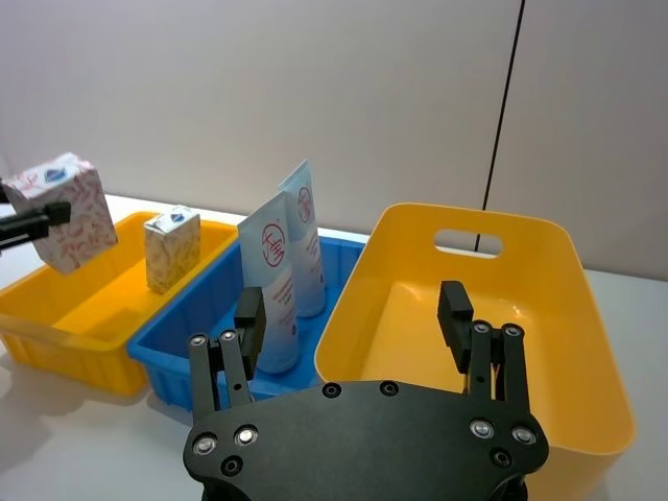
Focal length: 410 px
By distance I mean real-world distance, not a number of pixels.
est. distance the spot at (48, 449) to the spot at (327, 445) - 0.345 m
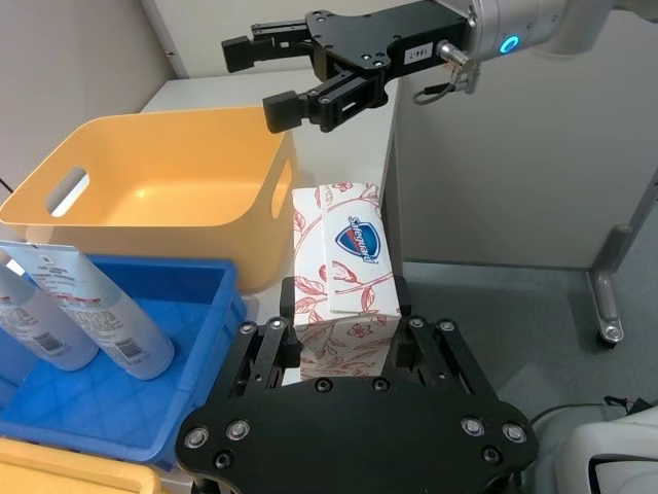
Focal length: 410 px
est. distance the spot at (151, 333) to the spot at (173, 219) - 0.171 m
